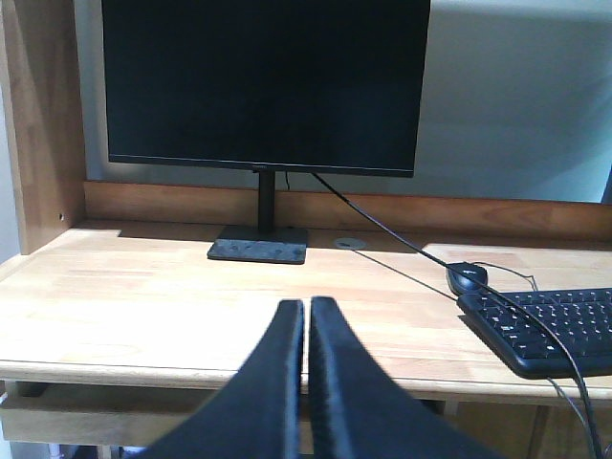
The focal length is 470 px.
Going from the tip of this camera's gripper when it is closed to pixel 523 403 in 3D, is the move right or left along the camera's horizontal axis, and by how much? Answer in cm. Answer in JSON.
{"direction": "right", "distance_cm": 24.3}

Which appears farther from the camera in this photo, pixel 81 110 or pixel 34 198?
pixel 81 110

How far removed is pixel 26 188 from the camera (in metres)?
0.770

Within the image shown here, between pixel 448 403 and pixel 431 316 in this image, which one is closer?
pixel 448 403

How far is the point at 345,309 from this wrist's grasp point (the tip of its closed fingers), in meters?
0.572

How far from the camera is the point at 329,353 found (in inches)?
3.47

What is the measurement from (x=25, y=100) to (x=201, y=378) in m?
0.538

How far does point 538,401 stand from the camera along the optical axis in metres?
0.530

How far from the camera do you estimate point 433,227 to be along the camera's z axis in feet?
3.393

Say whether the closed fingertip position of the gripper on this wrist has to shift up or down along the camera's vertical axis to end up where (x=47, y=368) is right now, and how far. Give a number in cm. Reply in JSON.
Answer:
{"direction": "down", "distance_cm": 13.8}

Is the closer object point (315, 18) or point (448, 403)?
point (448, 403)

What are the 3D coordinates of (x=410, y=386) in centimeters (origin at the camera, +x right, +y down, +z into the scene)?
(11.5, 19.4, 53.2)

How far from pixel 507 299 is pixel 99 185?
79.1 cm

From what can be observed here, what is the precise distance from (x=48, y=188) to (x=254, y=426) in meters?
0.899

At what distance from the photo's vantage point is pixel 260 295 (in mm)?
702

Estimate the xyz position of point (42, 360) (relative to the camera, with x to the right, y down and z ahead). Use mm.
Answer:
(-290, 162, 522)

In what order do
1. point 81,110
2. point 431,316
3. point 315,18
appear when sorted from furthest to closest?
1. point 81,110
2. point 315,18
3. point 431,316

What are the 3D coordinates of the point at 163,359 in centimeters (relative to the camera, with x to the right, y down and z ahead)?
(-16.3, 16.5, 53.9)

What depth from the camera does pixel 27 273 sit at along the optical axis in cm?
72.2

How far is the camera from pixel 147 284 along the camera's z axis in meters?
0.712

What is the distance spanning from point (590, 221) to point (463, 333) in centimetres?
58.3

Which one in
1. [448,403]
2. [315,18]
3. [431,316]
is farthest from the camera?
[315,18]

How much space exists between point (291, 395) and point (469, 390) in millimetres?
524

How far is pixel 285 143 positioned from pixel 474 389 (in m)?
0.493

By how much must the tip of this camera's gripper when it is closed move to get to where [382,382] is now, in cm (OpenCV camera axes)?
(1.2, -0.2, -4.1)

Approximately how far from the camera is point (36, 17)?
0.765 metres

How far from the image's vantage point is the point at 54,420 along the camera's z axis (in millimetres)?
547
